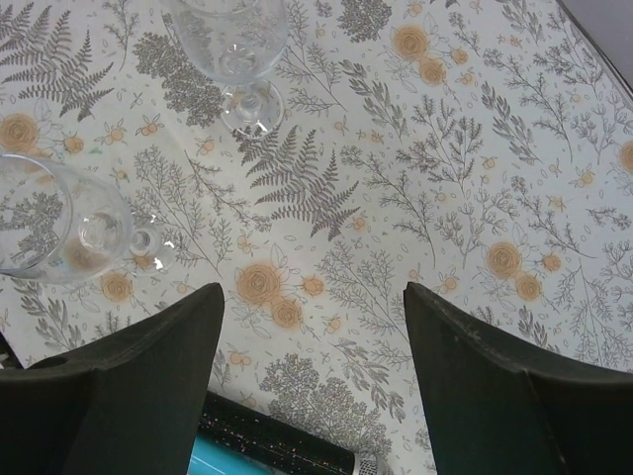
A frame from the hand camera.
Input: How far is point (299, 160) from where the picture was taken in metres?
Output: Around 0.412 m.
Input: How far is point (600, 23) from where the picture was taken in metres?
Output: Around 0.448 m.
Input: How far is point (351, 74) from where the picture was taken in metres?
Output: Around 0.424 m.
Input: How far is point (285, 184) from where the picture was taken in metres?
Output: Around 0.409 m.
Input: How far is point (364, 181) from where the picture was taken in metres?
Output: Around 0.416 m.
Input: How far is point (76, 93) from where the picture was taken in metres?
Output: Around 0.399 m.
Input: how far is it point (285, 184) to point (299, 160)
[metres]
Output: Around 0.030 m.
